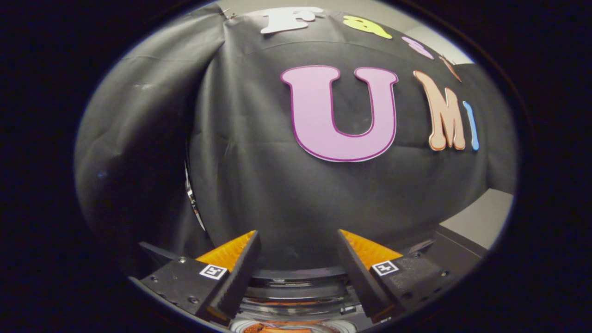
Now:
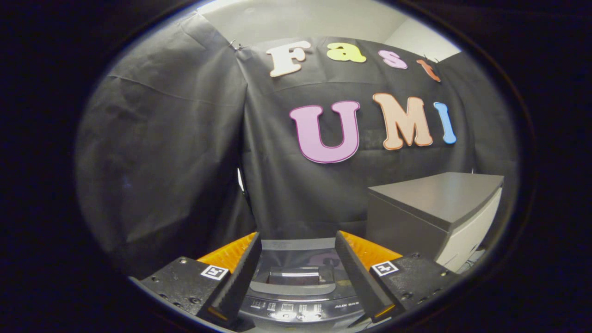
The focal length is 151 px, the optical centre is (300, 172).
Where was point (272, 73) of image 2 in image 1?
[263, 30]
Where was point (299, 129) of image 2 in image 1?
[296, 100]
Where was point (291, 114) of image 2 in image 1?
[285, 76]
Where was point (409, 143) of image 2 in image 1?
[449, 144]
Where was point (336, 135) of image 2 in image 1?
[360, 117]
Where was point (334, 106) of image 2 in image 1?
[359, 71]
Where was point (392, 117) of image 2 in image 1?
[436, 104]
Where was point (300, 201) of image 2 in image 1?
[289, 223]
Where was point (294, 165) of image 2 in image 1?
[281, 162]
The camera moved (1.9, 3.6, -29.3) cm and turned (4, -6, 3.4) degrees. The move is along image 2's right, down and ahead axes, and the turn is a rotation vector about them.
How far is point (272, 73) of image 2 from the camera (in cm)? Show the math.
Match in image 1: (263, 30)
Lens distortion: too large to triangulate
Depth by eye ≈ 60.8 cm
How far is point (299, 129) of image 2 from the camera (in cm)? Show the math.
Match in image 1: (296, 100)
Lens distortion: too large to triangulate
Depth by eye ≈ 64.5 cm
